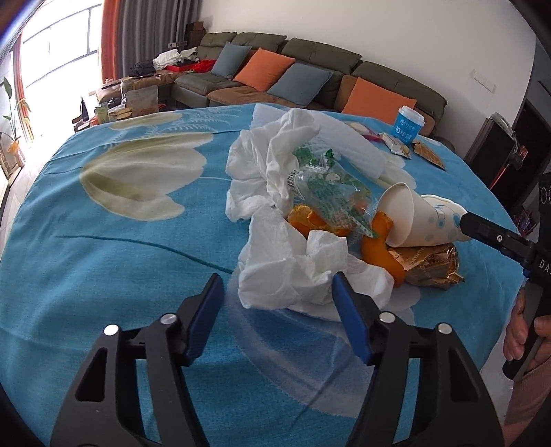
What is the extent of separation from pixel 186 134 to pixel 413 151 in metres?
0.391

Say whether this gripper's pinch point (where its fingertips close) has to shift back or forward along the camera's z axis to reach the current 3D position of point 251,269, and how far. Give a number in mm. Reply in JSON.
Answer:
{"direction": "back", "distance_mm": 32}

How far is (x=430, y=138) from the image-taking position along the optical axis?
3.330 feet

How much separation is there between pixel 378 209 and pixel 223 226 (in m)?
0.125

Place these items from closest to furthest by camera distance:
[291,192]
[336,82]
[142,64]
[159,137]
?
[291,192]
[159,137]
[336,82]
[142,64]

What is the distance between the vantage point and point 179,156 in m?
0.187

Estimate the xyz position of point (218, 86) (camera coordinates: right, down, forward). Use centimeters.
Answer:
(-46.6, -106.4, 137.4)

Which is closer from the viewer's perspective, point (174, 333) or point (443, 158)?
point (174, 333)

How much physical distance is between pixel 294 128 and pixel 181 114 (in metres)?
0.192

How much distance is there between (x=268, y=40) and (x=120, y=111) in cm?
153.4

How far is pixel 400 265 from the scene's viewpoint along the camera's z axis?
0.430 feet

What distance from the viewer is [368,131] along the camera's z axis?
32.4 cm

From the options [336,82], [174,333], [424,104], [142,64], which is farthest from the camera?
[142,64]

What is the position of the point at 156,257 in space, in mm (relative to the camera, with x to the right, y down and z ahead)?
(-77, 23, 117)

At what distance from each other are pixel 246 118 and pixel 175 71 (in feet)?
7.497

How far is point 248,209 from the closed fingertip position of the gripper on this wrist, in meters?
0.050

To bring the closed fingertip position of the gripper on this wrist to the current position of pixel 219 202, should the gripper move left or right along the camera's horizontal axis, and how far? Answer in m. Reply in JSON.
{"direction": "left", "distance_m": 0.045}

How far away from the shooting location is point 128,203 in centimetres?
14.1

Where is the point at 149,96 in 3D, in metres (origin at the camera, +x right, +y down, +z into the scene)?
(-0.577, -0.560, 0.695)

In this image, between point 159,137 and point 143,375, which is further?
point 159,137

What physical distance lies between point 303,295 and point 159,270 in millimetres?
86

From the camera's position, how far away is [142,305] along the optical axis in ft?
0.313

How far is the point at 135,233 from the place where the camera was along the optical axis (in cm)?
12.4

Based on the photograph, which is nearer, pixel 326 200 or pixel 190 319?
pixel 190 319

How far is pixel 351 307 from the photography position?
8.2 cm

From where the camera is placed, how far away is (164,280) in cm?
10.9

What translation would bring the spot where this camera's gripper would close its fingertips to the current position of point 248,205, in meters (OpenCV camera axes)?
(-0.021, -0.047, 0.019)
